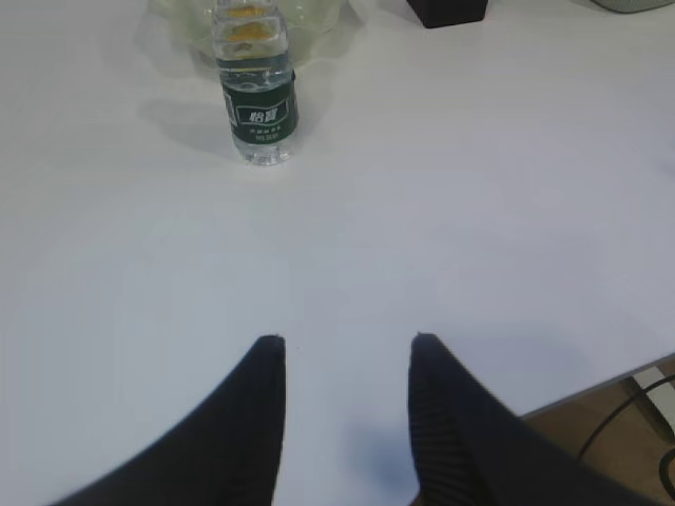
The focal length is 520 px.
Can you measure the bottle at 256,100 to the surface at 350,310?

about 7.1 inches

From where this photo was taken, how far away is the bottle at 256,100?

about 16.1 inches

From where the camera stands, is the surface at 635,106 or the surface at 350,310 closer?

the surface at 350,310

Give the range difference of the surface at 300,202 relative to the surface at 123,460.

about 4.9 inches

please estimate depth for the surface at 224,333

about 14.2 inches

does the surface at 470,305 exceed 9 inches in distance from the camera
Write 1 for yes and 0 for no.

1

